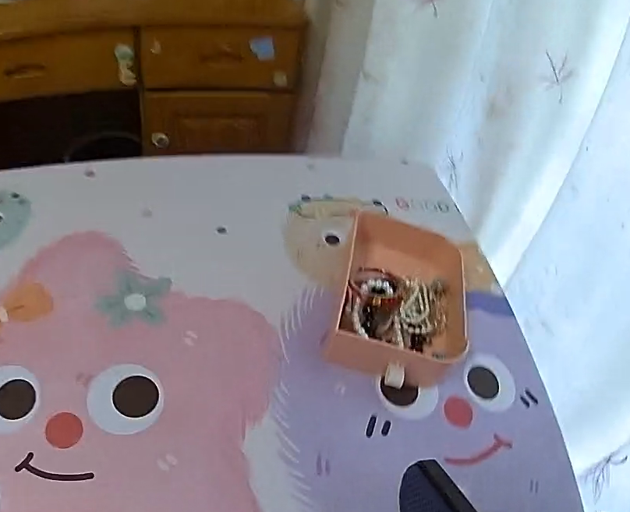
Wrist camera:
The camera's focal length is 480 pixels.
**Distance from camera to the spot at pixel <13, 358>: does it exceed 20 cm?**
Yes.

**Depth reading at the small orange tray at <384, 248>?**
The z-distance from the camera to the small orange tray at <384, 248> is 57.1 cm.

**The spot at pixel <118, 301> nearer to the lens than the spot at pixel <355, 26>?**
Yes.

**Between the spot at pixel <13, 358> and the small orange tray at <384, 248>, how far is it?**
Going straight from the small orange tray at <384, 248> to the spot at pixel <13, 358> covers 42.3 cm.

**What's the distance to the spot at pixel <447, 463> from the camera position?**
Along the camera's viewing axis, the spot at pixel <447, 463> is 40.6 cm out.

**Which is more close to camera, the spot at pixel <493, 485> or the spot at pixel <54, 178>?**
Checking the spot at pixel <493, 485> against the spot at pixel <54, 178>, the one with less depth is the spot at pixel <493, 485>.

**Give me the range from the camera to the spot at pixel <454, 446>.**
The spot at pixel <454, 446> has a depth from the camera of 41.9 cm.

